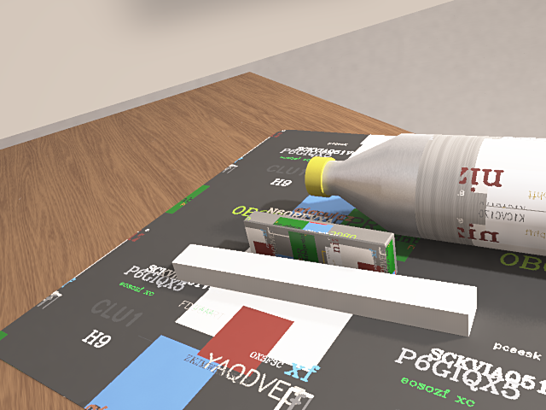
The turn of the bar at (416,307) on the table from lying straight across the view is 28°.
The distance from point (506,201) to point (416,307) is 3.1in.
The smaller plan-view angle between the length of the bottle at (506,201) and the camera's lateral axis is 31°.
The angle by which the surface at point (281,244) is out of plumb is 0°.
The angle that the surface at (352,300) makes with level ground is 90°.
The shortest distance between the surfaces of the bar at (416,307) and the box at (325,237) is 0.3in.
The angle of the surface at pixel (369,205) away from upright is 3°.
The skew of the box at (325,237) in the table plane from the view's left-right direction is 33°.
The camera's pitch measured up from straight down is 62°.
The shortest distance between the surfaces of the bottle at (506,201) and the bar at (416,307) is 1.5in.
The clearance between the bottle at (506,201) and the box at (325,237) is 0.7in.
